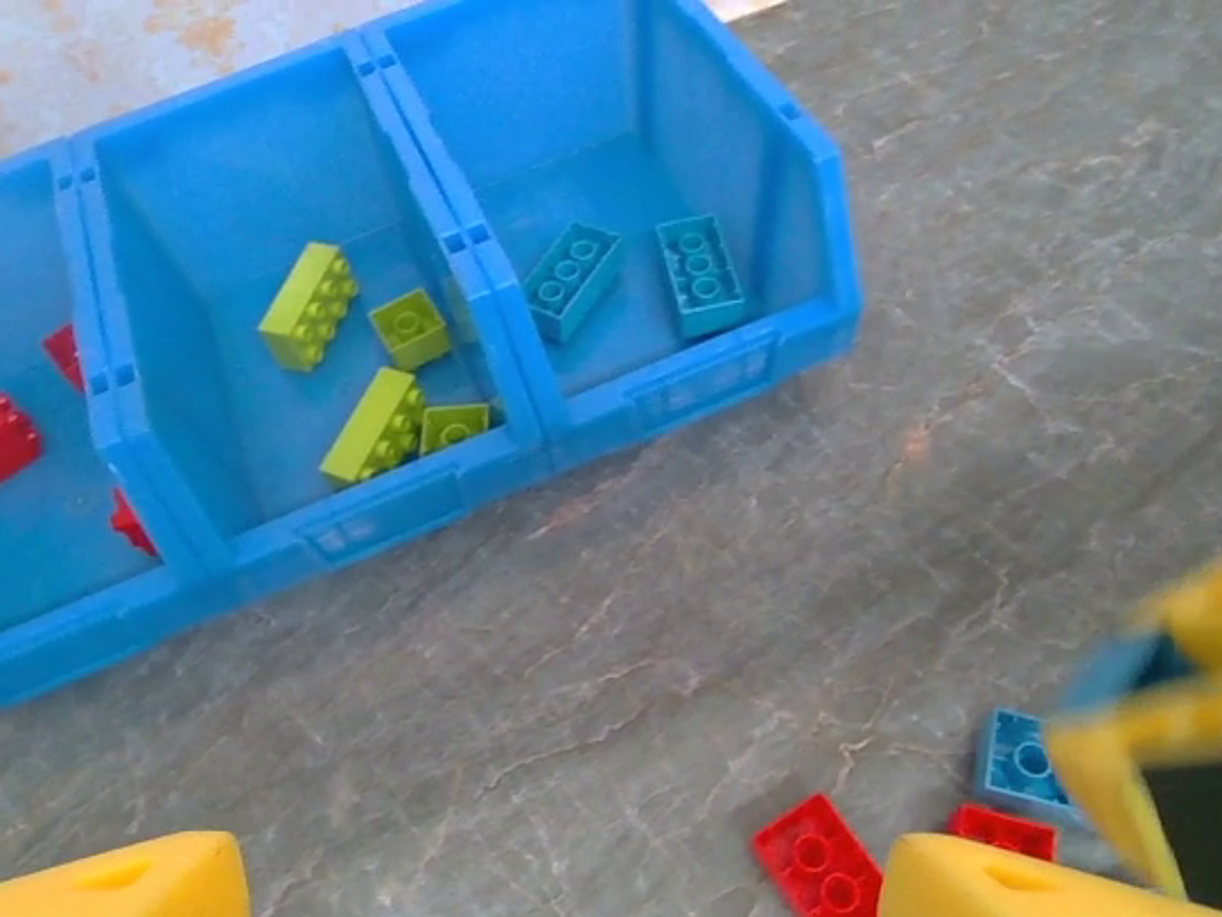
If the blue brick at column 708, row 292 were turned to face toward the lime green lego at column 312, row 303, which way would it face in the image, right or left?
left
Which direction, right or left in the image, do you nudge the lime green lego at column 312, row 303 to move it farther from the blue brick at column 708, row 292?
left
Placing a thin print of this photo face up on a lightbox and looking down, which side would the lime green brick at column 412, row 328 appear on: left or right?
left
